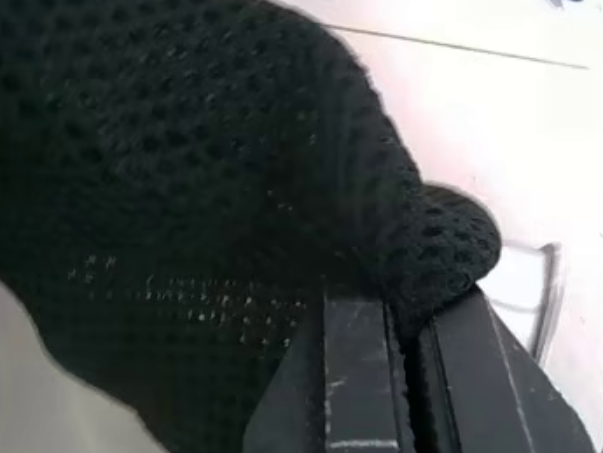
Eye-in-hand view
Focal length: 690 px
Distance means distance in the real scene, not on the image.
Euclidean the point at x=130, y=137–the point at x=180, y=205 = 1 centimeter.
distance camera to the point at x=388, y=446 = 6 centimeters.
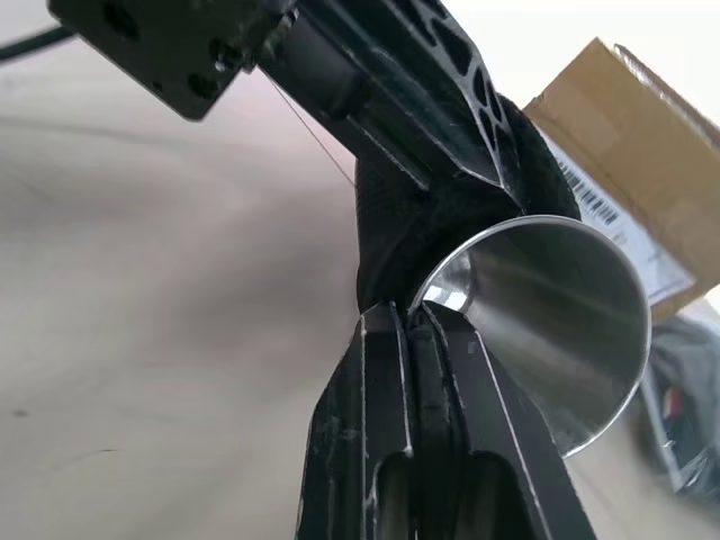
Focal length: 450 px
Euclidean the point at x=475, y=154–the point at x=275, y=183 = 17 centimeters.
distance camera to the point at x=242, y=186 = 23 centimeters.
